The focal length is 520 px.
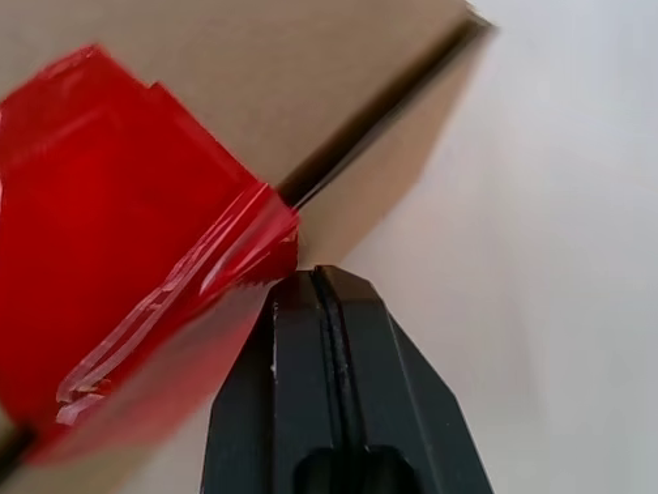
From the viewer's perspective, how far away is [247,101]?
0.093 meters

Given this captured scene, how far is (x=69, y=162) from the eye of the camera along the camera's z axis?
8.2cm

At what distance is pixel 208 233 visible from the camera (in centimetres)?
7.6

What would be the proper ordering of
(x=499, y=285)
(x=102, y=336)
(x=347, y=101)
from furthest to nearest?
(x=499, y=285) > (x=347, y=101) > (x=102, y=336)

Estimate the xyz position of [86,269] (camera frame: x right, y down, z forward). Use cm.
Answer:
(-3.7, 0.3, 7.5)

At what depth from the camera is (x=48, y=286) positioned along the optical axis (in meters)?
0.074

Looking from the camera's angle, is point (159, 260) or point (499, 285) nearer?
point (159, 260)

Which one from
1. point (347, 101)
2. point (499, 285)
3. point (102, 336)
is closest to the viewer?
point (102, 336)

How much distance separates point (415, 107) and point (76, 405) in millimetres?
77

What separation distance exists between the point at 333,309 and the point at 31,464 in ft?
0.164

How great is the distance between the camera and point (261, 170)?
87 millimetres

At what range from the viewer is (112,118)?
0.277 feet

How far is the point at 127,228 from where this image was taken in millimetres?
77

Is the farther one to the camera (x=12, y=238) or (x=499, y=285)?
(x=499, y=285)

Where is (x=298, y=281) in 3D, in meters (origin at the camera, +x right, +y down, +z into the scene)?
(-0.005, 0.006, 0.085)

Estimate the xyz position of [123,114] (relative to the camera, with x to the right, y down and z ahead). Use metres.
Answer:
(-0.035, -0.023, 0.085)

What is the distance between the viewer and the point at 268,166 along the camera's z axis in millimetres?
87

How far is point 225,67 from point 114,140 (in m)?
0.027

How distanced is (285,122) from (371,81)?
1.9 centimetres

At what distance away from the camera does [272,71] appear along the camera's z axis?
99mm

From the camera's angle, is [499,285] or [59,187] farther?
[499,285]

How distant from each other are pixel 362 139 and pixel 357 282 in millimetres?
27
